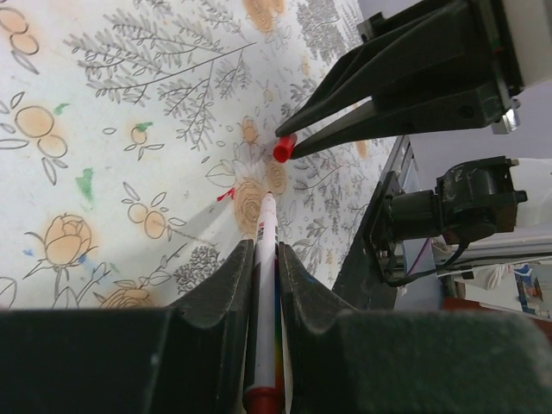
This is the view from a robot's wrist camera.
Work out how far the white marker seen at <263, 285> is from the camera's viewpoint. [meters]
About 0.112m.

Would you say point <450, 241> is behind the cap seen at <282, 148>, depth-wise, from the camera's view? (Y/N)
Y.

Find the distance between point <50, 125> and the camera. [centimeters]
About 12.4cm.

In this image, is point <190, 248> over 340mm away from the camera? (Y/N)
N.

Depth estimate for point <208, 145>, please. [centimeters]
About 19.4cm.

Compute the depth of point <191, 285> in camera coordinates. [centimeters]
About 16.7cm.

